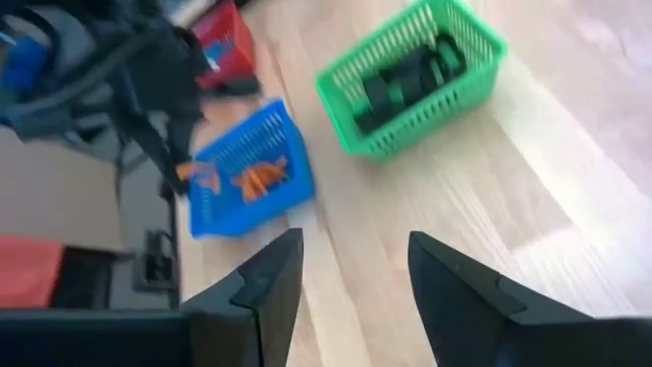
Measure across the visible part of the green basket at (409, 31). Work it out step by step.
Real span: about 14.9 cm
Edges: (338, 131), (485, 25)
Apparent span = sqrt((485 - 338)^2 + (131 - 25)^2) = 181 px
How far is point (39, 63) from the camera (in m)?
0.23
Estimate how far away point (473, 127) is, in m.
0.30
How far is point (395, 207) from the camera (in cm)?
31.6
